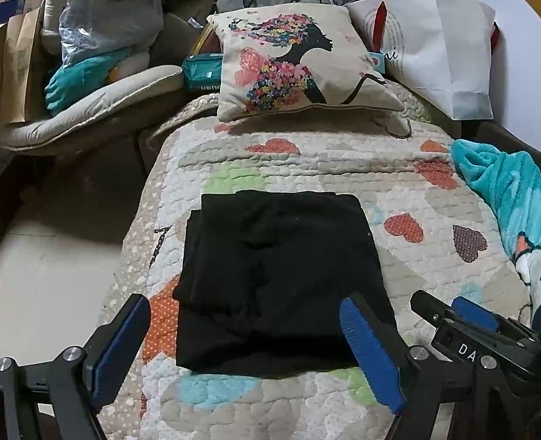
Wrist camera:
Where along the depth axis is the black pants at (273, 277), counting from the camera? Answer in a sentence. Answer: The depth of the black pants at (273, 277) is 233 mm.
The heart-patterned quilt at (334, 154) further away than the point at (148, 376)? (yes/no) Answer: yes
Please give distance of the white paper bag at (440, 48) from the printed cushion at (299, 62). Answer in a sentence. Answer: distance from the white paper bag at (440, 48) to the printed cushion at (299, 62) is roughly 369 mm
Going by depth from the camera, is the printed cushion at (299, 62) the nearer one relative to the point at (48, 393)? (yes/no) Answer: no
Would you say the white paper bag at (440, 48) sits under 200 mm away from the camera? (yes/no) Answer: no
